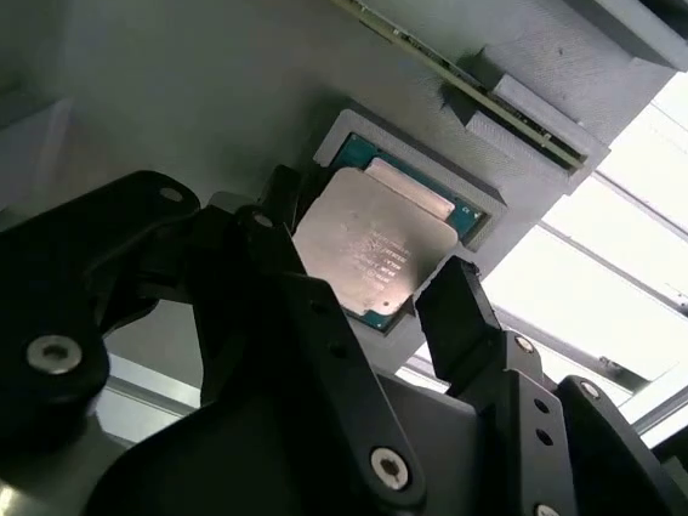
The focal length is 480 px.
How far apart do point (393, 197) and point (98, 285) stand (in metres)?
0.084

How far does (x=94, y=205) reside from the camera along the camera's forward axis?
8.8 centimetres

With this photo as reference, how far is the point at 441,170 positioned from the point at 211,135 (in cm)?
6.8

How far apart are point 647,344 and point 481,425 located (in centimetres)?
14.3

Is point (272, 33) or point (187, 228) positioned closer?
point (187, 228)

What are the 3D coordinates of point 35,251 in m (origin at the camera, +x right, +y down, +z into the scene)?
(-0.047, -0.001, 0.072)

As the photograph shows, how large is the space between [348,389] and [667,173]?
0.143m

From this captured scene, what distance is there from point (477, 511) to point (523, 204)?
105mm

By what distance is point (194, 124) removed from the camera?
0.140m

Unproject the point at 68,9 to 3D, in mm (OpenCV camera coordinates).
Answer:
(-72, -65, 124)

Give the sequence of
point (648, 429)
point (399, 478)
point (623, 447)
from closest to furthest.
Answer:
point (399, 478) < point (623, 447) < point (648, 429)

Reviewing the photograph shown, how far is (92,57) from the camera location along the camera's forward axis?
130 millimetres

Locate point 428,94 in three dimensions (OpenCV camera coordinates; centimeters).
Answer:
(2.4, -4.6, 13.5)

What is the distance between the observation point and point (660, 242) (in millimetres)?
170

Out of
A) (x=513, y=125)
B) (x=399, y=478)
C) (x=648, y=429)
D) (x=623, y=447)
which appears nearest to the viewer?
(x=399, y=478)

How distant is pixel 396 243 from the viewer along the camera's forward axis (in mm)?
145

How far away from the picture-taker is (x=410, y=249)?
0.146 m

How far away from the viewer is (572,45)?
12.8 centimetres

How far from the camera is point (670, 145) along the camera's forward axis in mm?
151

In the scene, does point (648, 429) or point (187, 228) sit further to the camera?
point (648, 429)

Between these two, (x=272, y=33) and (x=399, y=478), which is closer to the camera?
(x=399, y=478)

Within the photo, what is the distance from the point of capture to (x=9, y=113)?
0.121 m

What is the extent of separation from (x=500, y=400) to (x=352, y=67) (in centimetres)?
9.3
